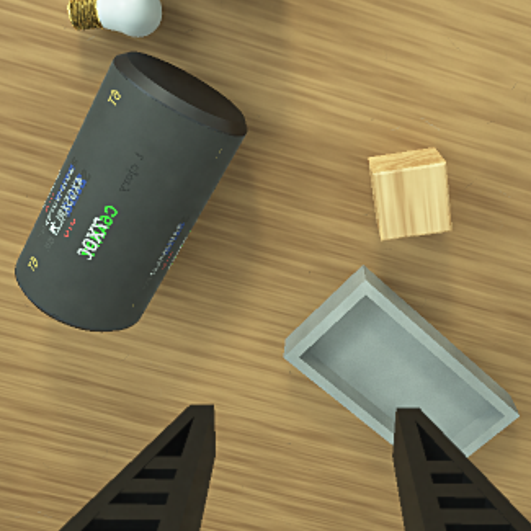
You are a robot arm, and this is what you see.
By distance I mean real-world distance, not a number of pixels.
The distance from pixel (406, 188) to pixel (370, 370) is 4.8 inches.
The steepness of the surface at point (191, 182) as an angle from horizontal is 45°.
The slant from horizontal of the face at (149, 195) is 19°.
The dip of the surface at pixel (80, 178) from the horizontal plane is 35°.
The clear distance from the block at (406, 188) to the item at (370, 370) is 1.1 inches.
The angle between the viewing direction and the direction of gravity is 23°.
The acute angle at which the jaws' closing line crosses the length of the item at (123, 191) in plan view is 60°.
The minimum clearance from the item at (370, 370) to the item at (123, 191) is 3.1 inches.
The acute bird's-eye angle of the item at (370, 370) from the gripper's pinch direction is 42°.
